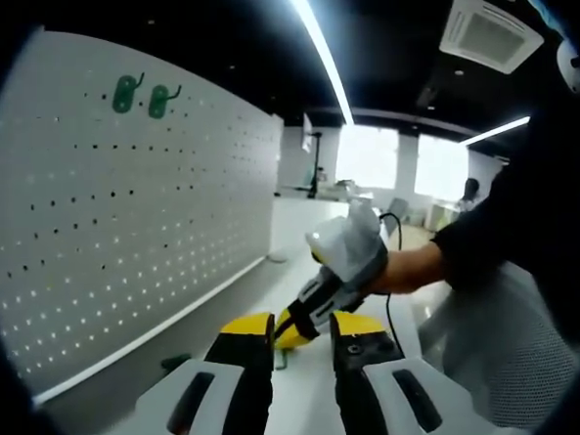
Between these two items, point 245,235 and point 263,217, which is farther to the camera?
point 263,217

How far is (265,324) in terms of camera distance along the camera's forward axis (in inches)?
3.57

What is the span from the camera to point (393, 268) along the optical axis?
0.209 meters

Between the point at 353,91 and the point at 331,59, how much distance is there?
168.6cm

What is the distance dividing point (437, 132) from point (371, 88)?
2.282 meters

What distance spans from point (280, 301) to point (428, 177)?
5259 mm

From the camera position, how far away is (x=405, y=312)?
1.090ft

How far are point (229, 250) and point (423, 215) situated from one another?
5.222m

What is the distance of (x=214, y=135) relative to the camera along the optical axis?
0.991ft

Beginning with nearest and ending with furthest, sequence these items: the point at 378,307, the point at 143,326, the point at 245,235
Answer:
the point at 143,326 → the point at 378,307 → the point at 245,235

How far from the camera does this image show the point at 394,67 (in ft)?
7.578

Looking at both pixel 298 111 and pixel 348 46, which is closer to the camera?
pixel 348 46

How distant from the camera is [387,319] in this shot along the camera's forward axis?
317 millimetres

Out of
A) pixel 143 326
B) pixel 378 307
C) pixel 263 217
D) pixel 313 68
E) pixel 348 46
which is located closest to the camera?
pixel 143 326

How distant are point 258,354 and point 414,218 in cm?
535.4

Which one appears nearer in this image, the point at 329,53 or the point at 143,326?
the point at 143,326

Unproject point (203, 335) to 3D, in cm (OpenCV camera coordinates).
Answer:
(-12.8, 17.3, 25.1)

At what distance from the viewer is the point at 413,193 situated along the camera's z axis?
4415 mm

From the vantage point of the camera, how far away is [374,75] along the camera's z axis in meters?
2.732

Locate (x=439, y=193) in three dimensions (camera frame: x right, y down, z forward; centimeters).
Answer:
(367.4, -59.9, 413.1)

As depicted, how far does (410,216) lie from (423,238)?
993 mm

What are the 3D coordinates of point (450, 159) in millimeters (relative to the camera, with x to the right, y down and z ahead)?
(3990, -1445, 3905)

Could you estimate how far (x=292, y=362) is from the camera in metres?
0.226
